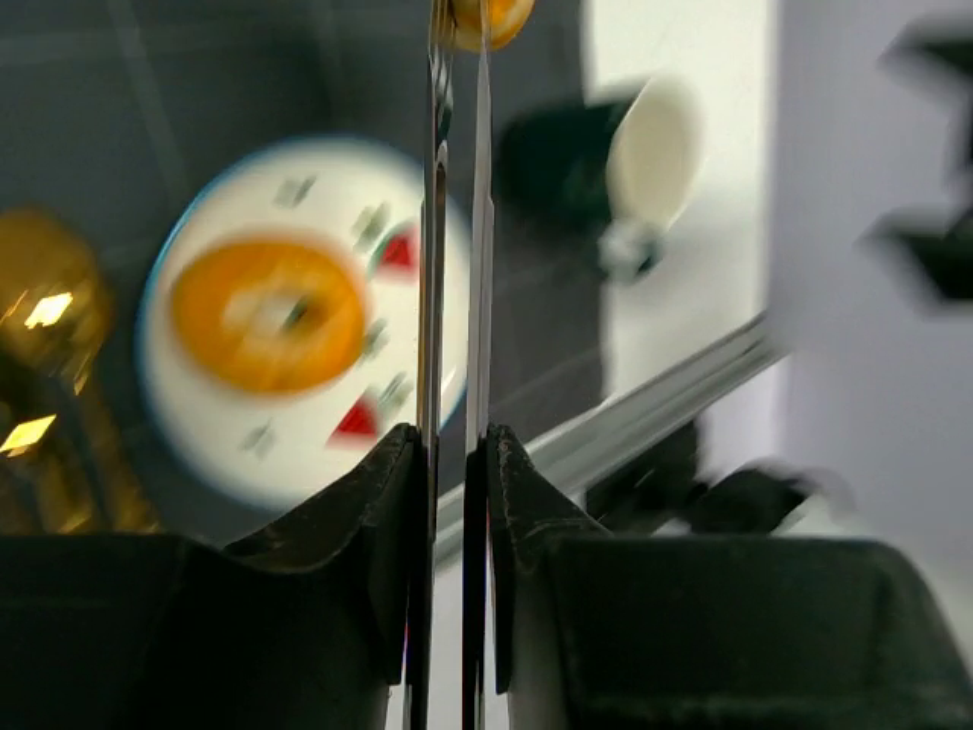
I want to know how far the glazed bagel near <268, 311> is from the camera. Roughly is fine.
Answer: approximately 0.29 m
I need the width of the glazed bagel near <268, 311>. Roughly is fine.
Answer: approximately 0.09 m
